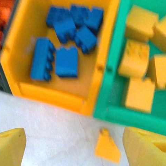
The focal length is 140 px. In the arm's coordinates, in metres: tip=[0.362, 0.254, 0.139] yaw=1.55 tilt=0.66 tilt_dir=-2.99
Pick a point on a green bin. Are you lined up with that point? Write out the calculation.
Green bin: pixel (135, 115)
Where the gripper would land, going straight down: (84, 120)
Offset right in the image ≈ 0.064 m
Offset up in the image ≈ 0.008 m
Image right, in the arm's axes = (cos(yaw), sin(yaw)) = (cos(1.55), sin(1.55)) = (0.021, 1.000)
Image up, in the arm's axes = (-sin(yaw), cos(yaw)) = (-1.000, 0.021)
Move = offset right × image right + offset up × image up = 0.064 × (0.021, 1.000) + 0.008 × (-1.000, 0.021) = (-0.007, 0.064) m
Target = tip + move = (0.362, 0.254) + (-0.007, 0.064) = (0.355, 0.318) m
Distance to move = √((-0.007)² + 0.064²) = 0.064 m
Lined up (within 0.02 m)? 0.064 ≥ 0.02, so no
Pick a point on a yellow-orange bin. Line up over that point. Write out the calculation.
Yellow-orange bin: pixel (52, 96)
Where the gripper would land, going straight down: (84, 120)
Offset right in the image ≈ -0.039 m
Offset up in the image ≈ 0.035 m
Image right, in the arm's axes = (cos(yaw), sin(yaw)) = (cos(1.55), sin(1.55)) = (0.021, 1.000)
Image up, in the arm's axes = (-sin(yaw), cos(yaw)) = (-1.000, 0.021)
Move = offset right × image right + offset up × image up = -0.039 × (0.021, 1.000) + 0.035 × (-1.000, 0.021) = (-0.036, -0.038) m
Target = tip + move = (0.362, 0.254) + (-0.036, -0.038) = (0.326, 0.216) m
Distance to move = √((-0.036)² + (-0.038)²) = 0.052 m
Already lined up (within 0.02 m)? 0.052 ≥ 0.02, so no
